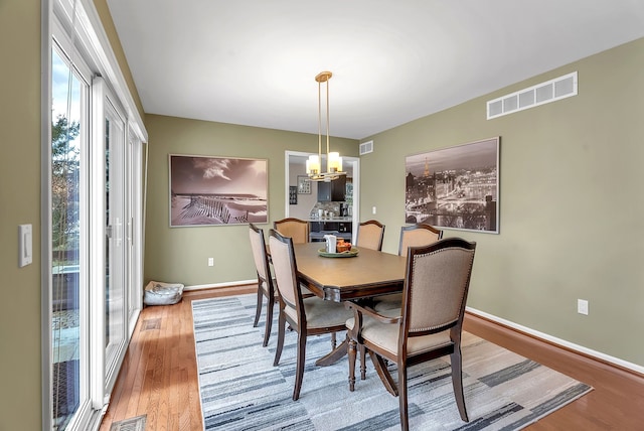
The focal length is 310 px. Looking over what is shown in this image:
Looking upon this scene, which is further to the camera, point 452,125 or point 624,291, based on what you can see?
point 452,125

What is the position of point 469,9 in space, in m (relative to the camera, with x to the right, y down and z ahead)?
(0.91, -1.26, 1.88)

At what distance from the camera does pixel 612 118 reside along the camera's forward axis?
2346mm

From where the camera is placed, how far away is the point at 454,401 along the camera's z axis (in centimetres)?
187

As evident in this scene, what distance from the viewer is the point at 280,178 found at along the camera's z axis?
4.73 metres

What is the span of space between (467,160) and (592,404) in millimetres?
2374

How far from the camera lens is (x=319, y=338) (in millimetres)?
2758

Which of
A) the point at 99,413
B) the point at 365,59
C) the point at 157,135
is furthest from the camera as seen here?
the point at 157,135

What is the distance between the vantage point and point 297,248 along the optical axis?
3094 mm

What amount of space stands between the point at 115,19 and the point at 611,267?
394cm

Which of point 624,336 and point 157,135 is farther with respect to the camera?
point 157,135

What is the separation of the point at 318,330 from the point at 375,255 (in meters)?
0.93

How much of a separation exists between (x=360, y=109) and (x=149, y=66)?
2.25m

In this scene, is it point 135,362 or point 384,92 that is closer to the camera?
point 135,362

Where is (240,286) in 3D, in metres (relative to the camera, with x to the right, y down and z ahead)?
(-1.17, 1.03, 4.43)

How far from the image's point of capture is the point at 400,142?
14.7 feet

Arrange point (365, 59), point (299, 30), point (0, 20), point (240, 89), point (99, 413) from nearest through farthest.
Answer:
1. point (0, 20)
2. point (99, 413)
3. point (299, 30)
4. point (365, 59)
5. point (240, 89)

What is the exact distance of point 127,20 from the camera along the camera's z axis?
1.99 meters

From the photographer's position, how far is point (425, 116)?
13.3ft

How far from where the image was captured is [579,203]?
2.54 meters

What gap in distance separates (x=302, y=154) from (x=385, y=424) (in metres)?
3.93

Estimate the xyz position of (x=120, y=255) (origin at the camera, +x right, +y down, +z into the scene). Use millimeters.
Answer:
(-1675, 330, 2547)

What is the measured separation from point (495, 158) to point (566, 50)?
1.06m
